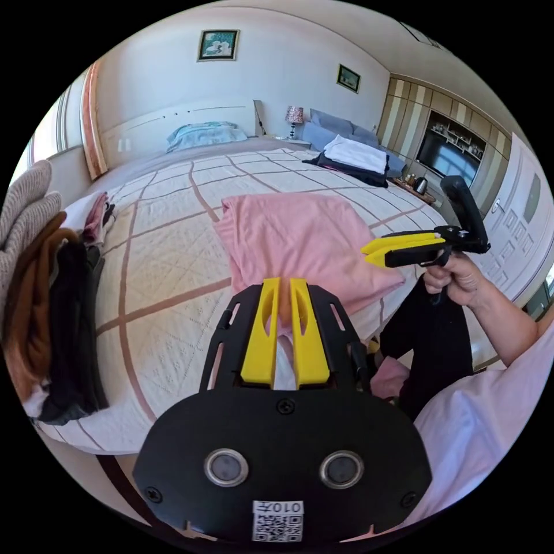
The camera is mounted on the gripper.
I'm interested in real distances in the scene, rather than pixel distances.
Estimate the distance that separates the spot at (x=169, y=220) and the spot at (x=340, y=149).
0.819 meters.
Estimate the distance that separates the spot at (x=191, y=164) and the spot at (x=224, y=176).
0.345 meters.
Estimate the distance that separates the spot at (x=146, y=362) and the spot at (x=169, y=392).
0.044 meters.
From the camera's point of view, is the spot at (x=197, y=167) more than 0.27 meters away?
Yes.
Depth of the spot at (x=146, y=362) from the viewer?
0.133 meters.
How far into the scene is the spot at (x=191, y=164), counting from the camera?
0.593 meters.
